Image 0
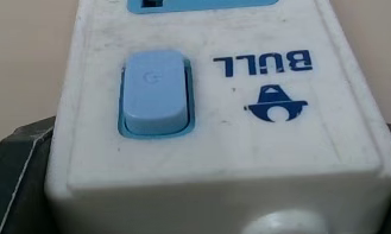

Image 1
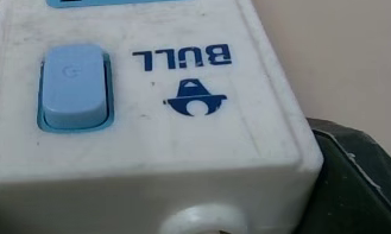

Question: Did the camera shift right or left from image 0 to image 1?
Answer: right

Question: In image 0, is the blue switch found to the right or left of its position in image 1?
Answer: right

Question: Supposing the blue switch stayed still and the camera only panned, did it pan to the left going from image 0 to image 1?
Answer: no

